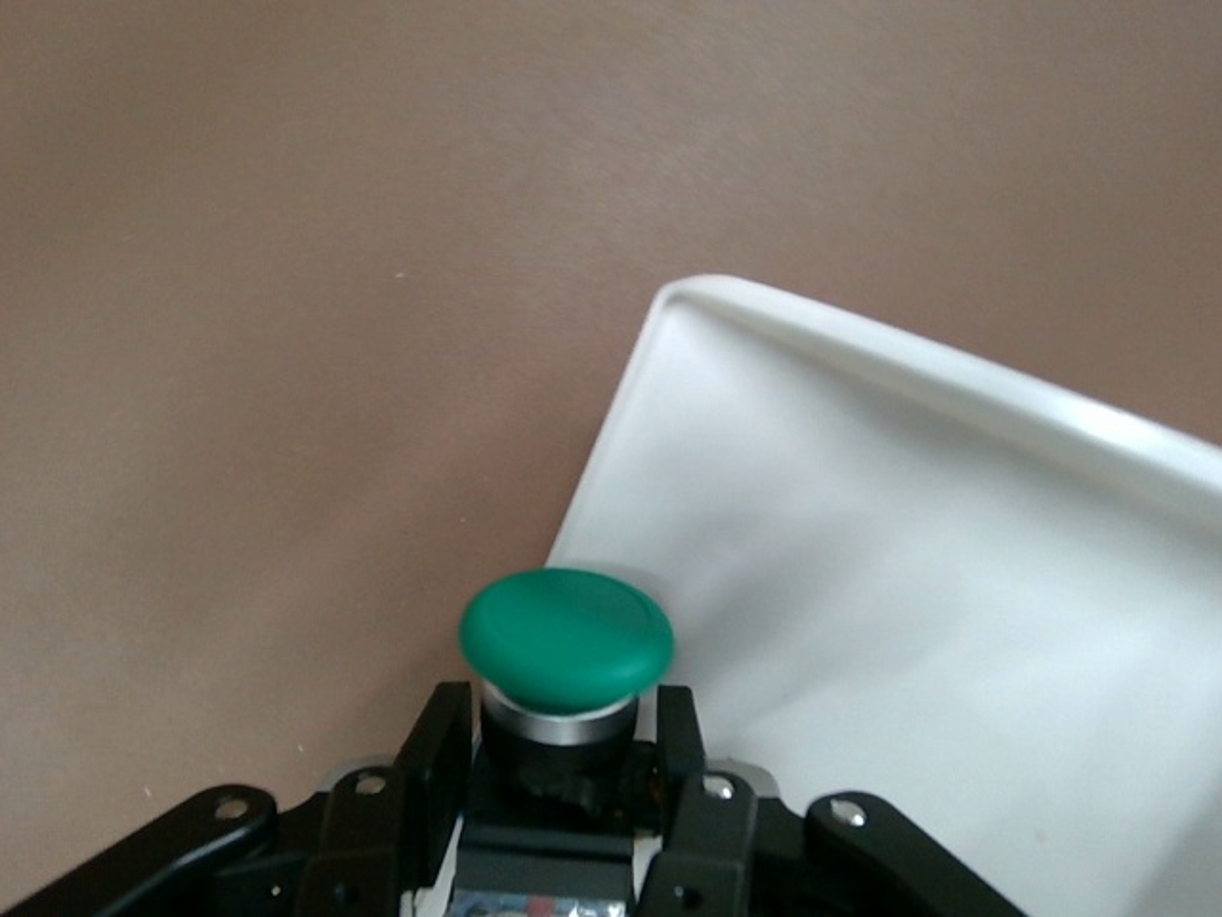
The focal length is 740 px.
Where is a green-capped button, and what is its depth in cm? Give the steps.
Location: (569, 640)
Endpoints: (461, 640), (673, 640)
Size in pixels = 673 - 461 = 212 px
Physical size ≈ 3.7 cm
Depth = focal length × physical size / size in pixels = 740 × 3.7 / 212 = 12.9 cm
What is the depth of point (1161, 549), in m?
0.21
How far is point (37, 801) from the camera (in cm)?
28.0
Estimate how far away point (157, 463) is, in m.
0.25
